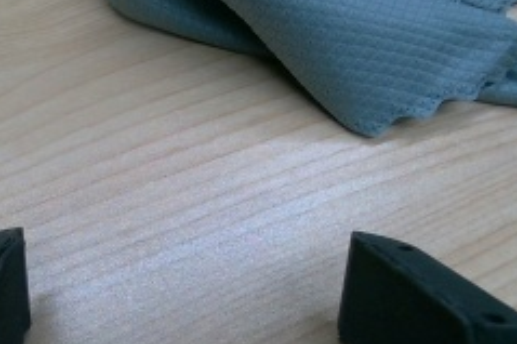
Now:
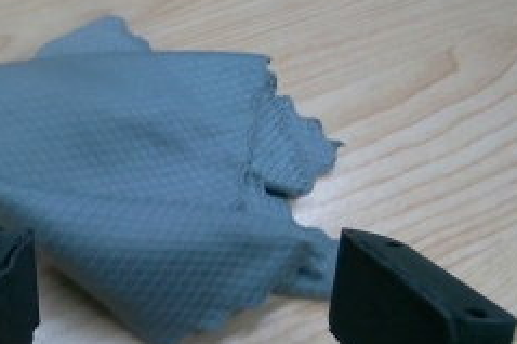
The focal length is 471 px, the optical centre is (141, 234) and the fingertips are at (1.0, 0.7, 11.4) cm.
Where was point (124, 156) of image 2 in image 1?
out of view
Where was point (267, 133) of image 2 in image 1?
out of view
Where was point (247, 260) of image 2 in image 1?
[465, 49]
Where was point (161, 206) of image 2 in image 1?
out of view
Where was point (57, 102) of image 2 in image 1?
out of view
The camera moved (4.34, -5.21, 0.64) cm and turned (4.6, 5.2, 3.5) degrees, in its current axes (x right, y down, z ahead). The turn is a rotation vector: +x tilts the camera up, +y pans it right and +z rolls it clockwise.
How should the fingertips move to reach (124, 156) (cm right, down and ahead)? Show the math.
In image 1: out of view, so can't triangulate
Depth by eye ≈ 14.4 cm
Right of the camera = (x − centre x) × depth ÷ focal length = (124 − 141) × 14.4 ÷ 471 = -0.5 cm
Down from the camera = (y − centre y) × depth ÷ focal length = (156 − 234) × 14.4 ÷ 471 = -2.4 cm
From the fingertips = (right, down, depth) − fingertips = (-0.5, -2.4, 14.4) − (1.0, 0.7, 11.4) = (-1.5, -3.1, 3.0) cm
If I closed now, would that point be between the fingertips? no
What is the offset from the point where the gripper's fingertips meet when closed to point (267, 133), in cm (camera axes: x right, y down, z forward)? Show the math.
In image 1: out of view, so can't triangulate
Depth by eye ≈ 16.7 cm
Right of the camera = (x − centre x) × depth ÷ focal length = (267 − 141) × 16.7 ÷ 471 = 4.5 cm
Down from the camera = (y − centre y) × depth ÷ focal length = (133 − 234) × 16.7 ÷ 471 = -3.6 cm
From the fingertips = (right, down, depth) − fingertips = (4.5, -3.6, 16.7) − (1.0, 0.7, 11.4) = (3.5, -4.3, 5.3) cm
If I closed now, would that point be between the fingertips? no
